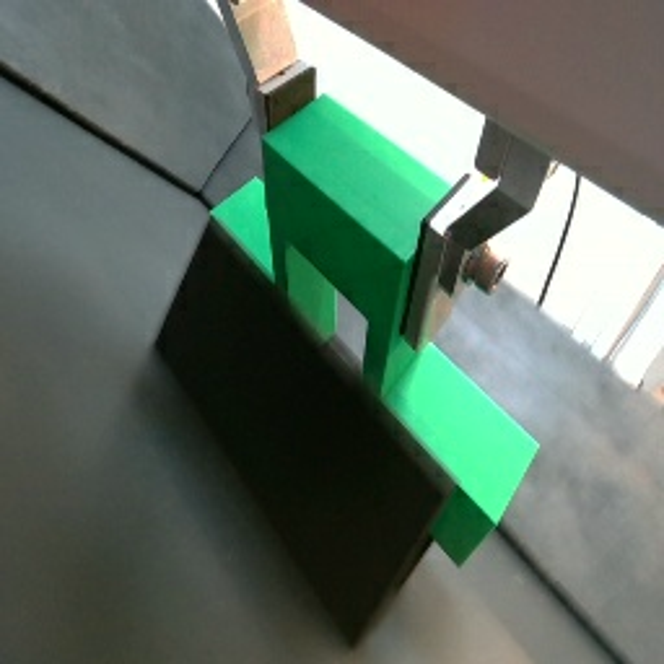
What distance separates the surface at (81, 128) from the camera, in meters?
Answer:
Roughly 0.372 m
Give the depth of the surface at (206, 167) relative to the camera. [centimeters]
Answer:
Roughly 50.6 cm
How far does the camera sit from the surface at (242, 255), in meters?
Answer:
Roughly 0.157 m
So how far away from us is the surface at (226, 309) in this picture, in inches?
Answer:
Roughly 6.2 in
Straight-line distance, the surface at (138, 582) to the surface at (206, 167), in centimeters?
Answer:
Roughly 47.2 cm
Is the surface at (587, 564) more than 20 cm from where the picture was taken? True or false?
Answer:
True
